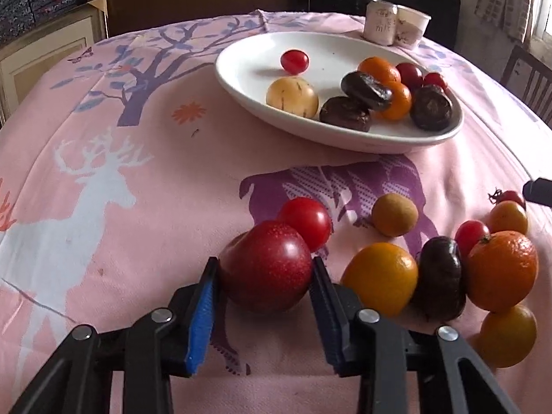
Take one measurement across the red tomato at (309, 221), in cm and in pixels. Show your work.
Physical size ≈ 2.9 cm
Edge pixels: (287, 201), (328, 238)
Size in the image = √((328 - 287)² + (238 - 201)²) = 55 px
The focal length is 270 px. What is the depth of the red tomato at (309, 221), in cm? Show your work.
Distance = focal length · physical size / size in the image = 270 · 2.9 / 55 = 14.2 cm
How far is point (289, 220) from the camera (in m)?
0.13
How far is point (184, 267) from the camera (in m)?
0.14
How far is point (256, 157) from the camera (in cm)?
19.5
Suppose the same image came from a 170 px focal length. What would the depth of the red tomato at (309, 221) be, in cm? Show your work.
Distance = focal length · physical size / size in the image = 170 · 2.9 / 55 = 9.0 cm
